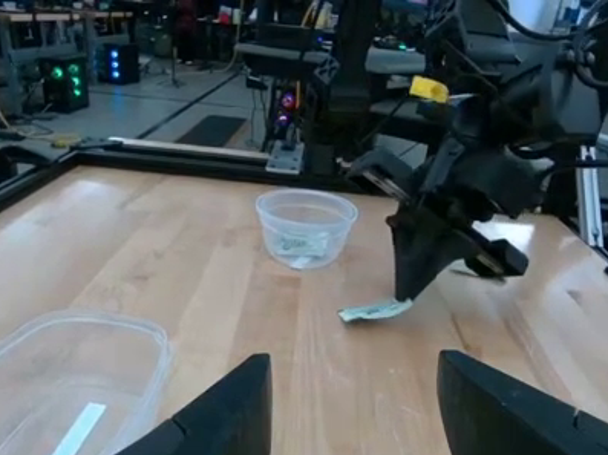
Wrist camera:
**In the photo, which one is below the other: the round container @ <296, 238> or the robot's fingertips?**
the robot's fingertips

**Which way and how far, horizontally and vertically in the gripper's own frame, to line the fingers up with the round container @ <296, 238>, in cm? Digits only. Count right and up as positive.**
(-2.1, -7.5)

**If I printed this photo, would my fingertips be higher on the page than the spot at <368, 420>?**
yes

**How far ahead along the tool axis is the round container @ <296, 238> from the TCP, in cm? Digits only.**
38.8

